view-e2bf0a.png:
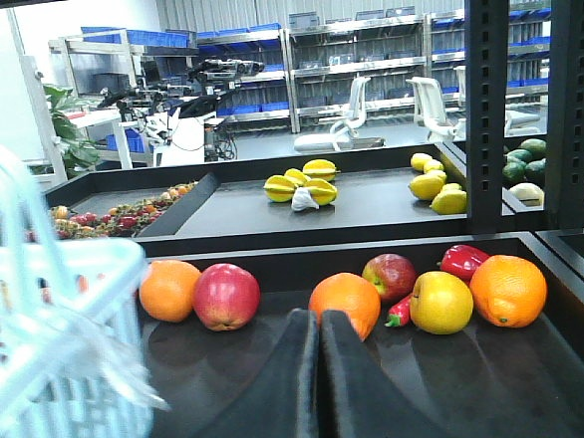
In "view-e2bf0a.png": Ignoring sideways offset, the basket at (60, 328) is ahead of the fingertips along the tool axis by 16.2 centimetres.
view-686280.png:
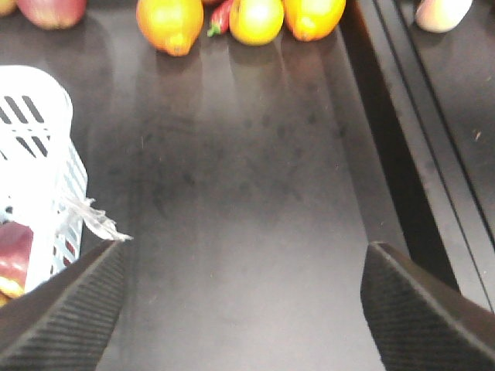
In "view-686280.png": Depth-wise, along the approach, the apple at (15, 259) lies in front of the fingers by 19.5 centimetres.
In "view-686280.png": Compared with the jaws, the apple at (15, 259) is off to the left.
